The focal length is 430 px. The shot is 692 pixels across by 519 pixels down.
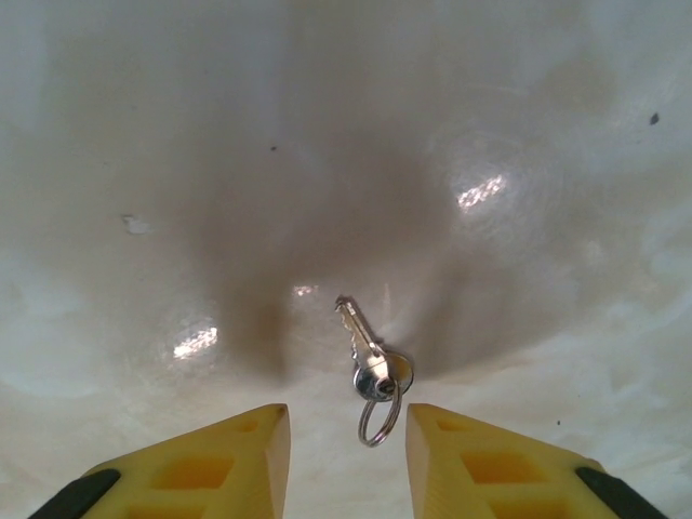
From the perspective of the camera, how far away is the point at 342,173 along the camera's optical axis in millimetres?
75

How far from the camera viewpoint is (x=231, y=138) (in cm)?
7.2

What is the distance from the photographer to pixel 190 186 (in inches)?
2.97

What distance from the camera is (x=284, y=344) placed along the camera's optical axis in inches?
3.71

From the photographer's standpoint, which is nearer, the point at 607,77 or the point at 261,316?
the point at 607,77

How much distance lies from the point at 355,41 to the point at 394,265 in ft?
0.134

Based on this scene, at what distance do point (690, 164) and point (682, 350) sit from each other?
0.048 meters

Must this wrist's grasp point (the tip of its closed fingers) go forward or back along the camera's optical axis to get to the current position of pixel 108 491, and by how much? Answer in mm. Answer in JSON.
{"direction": "back", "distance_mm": 34}

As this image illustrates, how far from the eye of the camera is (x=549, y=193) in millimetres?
79

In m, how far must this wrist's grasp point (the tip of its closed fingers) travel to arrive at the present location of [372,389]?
0.010

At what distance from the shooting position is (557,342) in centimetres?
9.7

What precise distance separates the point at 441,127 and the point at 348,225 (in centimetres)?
2.4

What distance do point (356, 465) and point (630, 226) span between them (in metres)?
0.089

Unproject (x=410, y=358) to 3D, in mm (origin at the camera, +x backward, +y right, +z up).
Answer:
(-98, 15, -22)

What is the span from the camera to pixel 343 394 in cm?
10.2

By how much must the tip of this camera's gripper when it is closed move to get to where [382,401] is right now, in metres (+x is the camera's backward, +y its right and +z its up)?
(-0.010, 0.008, 0.002)

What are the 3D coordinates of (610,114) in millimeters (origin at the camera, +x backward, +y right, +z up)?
(-72, 45, 26)

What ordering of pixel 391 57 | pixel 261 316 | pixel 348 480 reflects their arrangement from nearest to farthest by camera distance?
pixel 391 57, pixel 261 316, pixel 348 480

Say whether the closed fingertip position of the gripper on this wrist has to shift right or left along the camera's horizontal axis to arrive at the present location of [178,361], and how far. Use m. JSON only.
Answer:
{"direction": "left", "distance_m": 0.038}

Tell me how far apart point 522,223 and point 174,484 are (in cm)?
7.6

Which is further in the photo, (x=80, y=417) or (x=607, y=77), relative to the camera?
(x=80, y=417)

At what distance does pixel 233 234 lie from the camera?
0.080m

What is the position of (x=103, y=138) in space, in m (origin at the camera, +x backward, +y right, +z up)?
(-0.071, -0.041, 0.021)

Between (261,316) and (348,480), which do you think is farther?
(348,480)

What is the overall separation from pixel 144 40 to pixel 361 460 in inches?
4.21

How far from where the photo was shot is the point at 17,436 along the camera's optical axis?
0.105m

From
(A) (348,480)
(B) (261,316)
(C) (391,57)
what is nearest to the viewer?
(C) (391,57)
